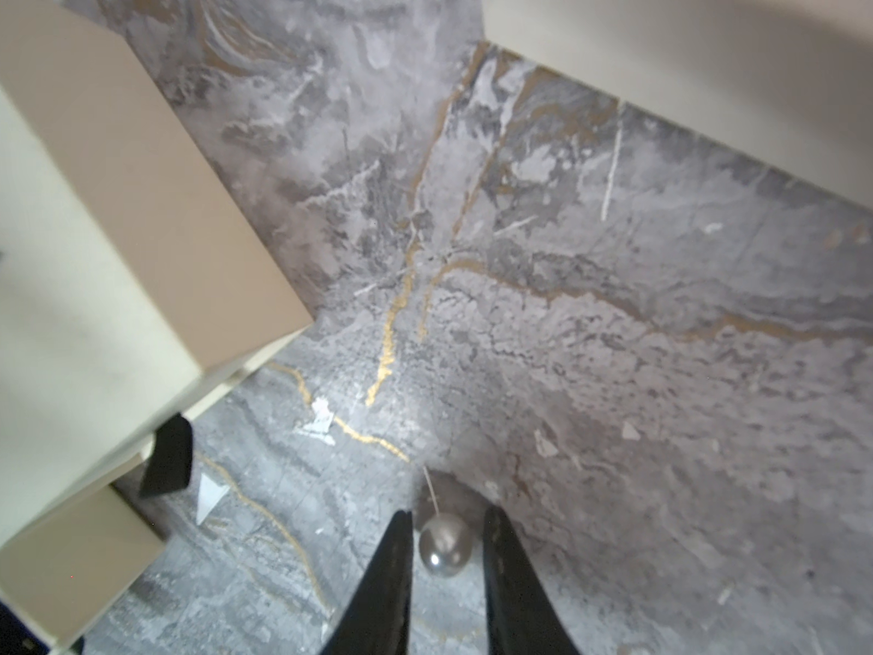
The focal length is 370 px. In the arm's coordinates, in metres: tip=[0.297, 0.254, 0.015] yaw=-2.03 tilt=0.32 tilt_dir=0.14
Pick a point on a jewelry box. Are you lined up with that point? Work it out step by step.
Jewelry box: at (51, 255)
Spot straight below the gripper: (454, 532)
Offset right in the image ≈ -0.066 m
Offset up in the image ≈ 0.066 m
Image right, in the arm's axes = (cos(yaw), sin(yaw)) = (cos(-2.03), sin(-2.03)) = (-0.443, -0.896)
Image up, in the arm's axes = (-sin(yaw), cos(yaw)) = (0.896, -0.443)
Move = offset right × image right + offset up × image up = -0.066 × (-0.443, -0.896) + 0.066 × (0.896, -0.443) = (0.088, 0.030) m
Target = tip + move = (0.297, 0.254) + (0.088, 0.030) = (0.385, 0.284) m
Length of the move = √(0.088² + 0.030²) = 0.093 m
Lined up (within 0.02 m)? 0.093 ≥ 0.02, so no
